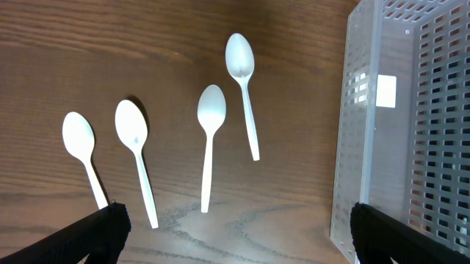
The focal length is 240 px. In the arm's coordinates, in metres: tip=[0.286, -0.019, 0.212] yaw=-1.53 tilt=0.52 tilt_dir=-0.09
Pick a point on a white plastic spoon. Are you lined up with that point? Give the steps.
White plastic spoon: at (131, 125)
Where the gripper would land: (222, 168)
Error right in the image: about -0.119 m
Error up in the image: about 0.054 m
Image right, in the arm's axes = (cos(yaw), sin(yaw)) = (cos(-1.53), sin(-1.53)) = (0.041, -0.999)
Image up, in the arm's axes = (-sin(yaw), cos(yaw)) = (0.999, 0.041)
Move = error right * image right + error up * image up = -0.119 * (0.041, -0.999) + 0.054 * (0.999, 0.041) = (0.049, 0.121) m
Goal = tip + move = (0.286, -0.019) + (0.049, 0.121) = (0.335, 0.102) m
Distance to move = sqrt(0.049^2 + 0.121^2) = 0.131 m
Lined up (within 0.02 m)? 0.131 >= 0.02, so no
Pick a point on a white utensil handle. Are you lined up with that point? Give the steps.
White utensil handle: at (149, 202)
Where the gripper would land: (222, 168)
Error right in the image: about -0.095 m
Error up in the image: about -0.044 m
Image right, in the arm's axes = (cos(yaw), sin(yaw)) = (cos(-1.53), sin(-1.53)) = (0.041, -0.999)
Image up, in the arm's axes = (-sin(yaw), cos(yaw)) = (0.999, 0.041)
Move = error right * image right + error up * image up = -0.095 * (0.041, -0.999) + (-0.044) * (0.999, 0.041) = (-0.048, 0.093) m
Goal = tip + move = (0.286, -0.019) + (-0.048, 0.093) = (0.238, 0.074) m
Distance to move = sqrt((-0.048)^2 + 0.093^2) = 0.105 m
Lined up (within 0.02 m)? 0.105 >= 0.02, so no
